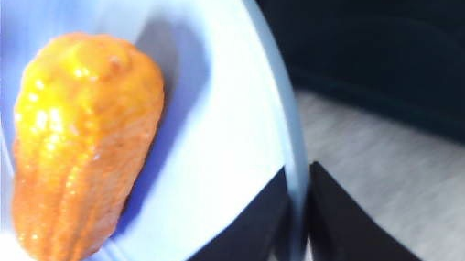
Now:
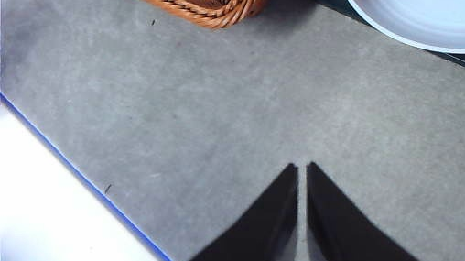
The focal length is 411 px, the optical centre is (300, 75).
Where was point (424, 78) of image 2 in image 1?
[349, 144]
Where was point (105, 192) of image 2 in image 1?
out of view
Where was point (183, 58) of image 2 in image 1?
hidden
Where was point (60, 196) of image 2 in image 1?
out of view
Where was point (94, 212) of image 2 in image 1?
out of view
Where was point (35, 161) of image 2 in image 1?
out of view
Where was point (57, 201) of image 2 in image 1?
out of view
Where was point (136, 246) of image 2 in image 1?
out of view
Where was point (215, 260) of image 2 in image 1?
on the gripper
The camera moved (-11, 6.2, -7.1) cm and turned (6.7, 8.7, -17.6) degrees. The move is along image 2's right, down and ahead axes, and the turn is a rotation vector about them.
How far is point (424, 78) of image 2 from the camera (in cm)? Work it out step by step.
In image 1: (349, 144)
Lens distortion: small
With the camera's turn undone = (349, 144) rotated by (-6.7, -8.7, 17.6) degrees = (257, 196)
Parallax in x = 257 − 424 = -167 px
Pixels from centre = 257 − 300 = -43 px
Depth = (focal length × move right − pixels from centre × move ahead) / parallax = (411 × (-11) − (-43) × (-7.1)) / (-167) = (-4521 − 305.3) / (-167) = -4826.3 / (-167) = 28.9 cm
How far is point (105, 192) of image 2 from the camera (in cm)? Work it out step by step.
In image 1: out of view, so can't triangulate
Depth by eye ≈ 36.1 cm
